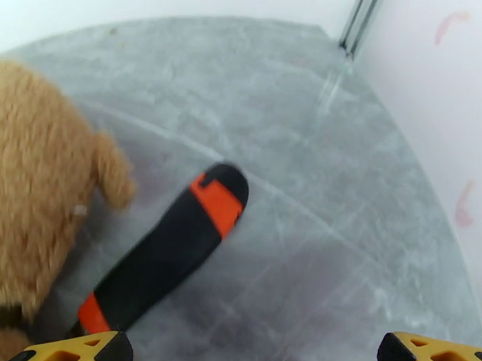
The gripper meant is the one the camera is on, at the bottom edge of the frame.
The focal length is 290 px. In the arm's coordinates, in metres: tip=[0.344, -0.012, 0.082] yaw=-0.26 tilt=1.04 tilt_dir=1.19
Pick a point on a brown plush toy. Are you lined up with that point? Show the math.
Brown plush toy: pixel (39, 161)
Spot straight below the gripper: (233, 359)
Offset right in the picture ≈ -0.097 m
Offset up in the picture ≈ 0.063 m
Picture right, in the arm's axes = (cos(yaw), sin(yaw)) = (cos(-0.26), sin(-0.26)) = (0.966, -0.257)
Picture up, in the arm's axes = (-sin(yaw), cos(yaw)) = (0.257, 0.966)
Move = offset right * picture right + offset up * picture up = -0.097 * (0.966, -0.257) + 0.063 * (0.257, 0.966) = (-0.078, 0.086) m
Target = tip + move = (0.344, -0.012) + (-0.078, 0.086) = (0.266, 0.074) m
Distance to move = sqrt((-0.078)^2 + 0.086^2) = 0.116 m
Lined up (within 0.02 m)? 0.116 >= 0.02, so no
